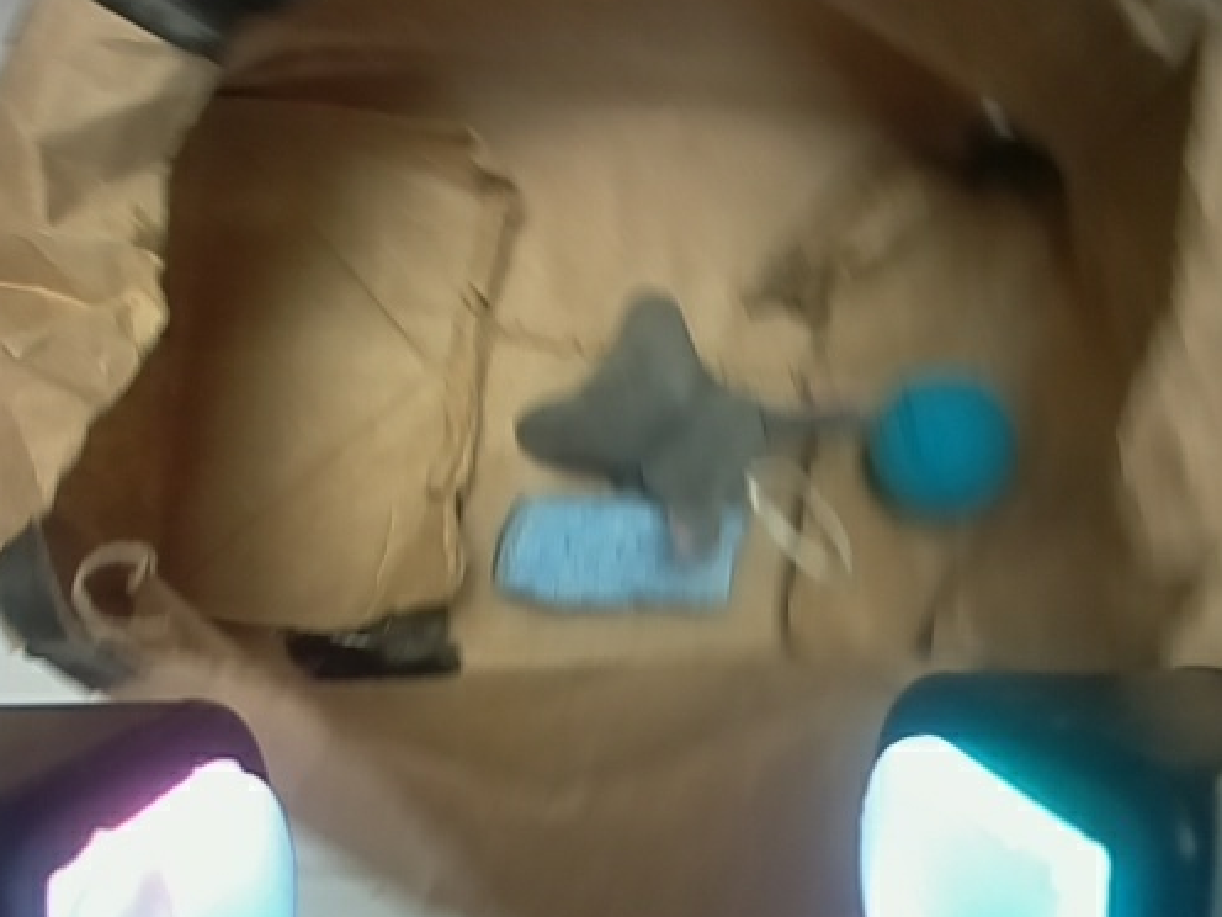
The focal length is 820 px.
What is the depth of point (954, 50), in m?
0.194
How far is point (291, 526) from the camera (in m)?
0.239
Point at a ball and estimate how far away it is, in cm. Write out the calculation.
Position in the image: (942, 442)
Opposite edges: (868, 447), (1016, 447)
Span in the image = 1016 − 868 = 148 px
True span ≈ 4.0 cm
Depth = focal length × true span ÷ span in the image = 820 × 4.0 ÷ 148 = 22.2 cm
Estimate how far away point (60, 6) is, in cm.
12.5
